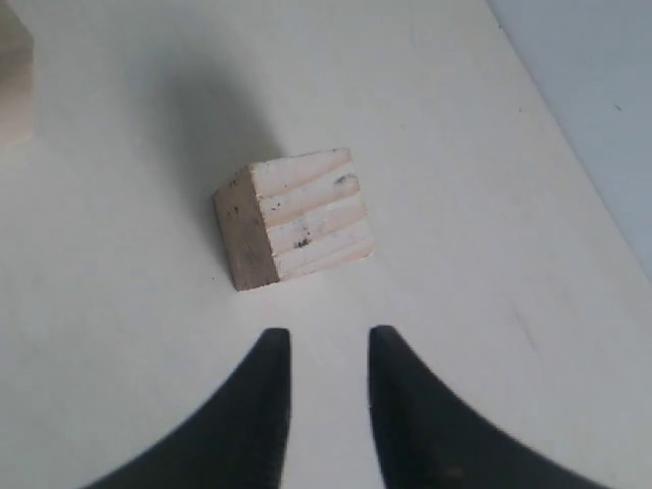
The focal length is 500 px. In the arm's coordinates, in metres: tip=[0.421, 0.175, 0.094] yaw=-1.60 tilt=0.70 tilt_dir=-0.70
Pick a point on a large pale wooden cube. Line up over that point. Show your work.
Large pale wooden cube: pixel (290, 213)
Spot straight below the gripper: (197, 340)
Offset right in the picture ≈ 0.022 m
Offset up in the picture ≈ 0.053 m
Picture right, in the arm's axes = (cos(yaw), sin(yaw)) = (cos(-1.60), sin(-1.60)) = (-0.029, -1.000)
Picture up, in the arm's axes = (-sin(yaw), cos(yaw)) = (1.000, -0.029)
Move = offset right · picture right + offset up · picture up = 0.022 · (-0.029, -1.000) + 0.053 · (1.000, -0.029) = (0.052, -0.024) m
Goal = tip + move = (0.421, 0.175) + (0.052, -0.024) = (0.473, 0.151) m
Length of the move = √(0.052² + (-0.024)²) = 0.057 m
Lined up before the move (within 0.02 m)? 0.057 ≥ 0.02, so no
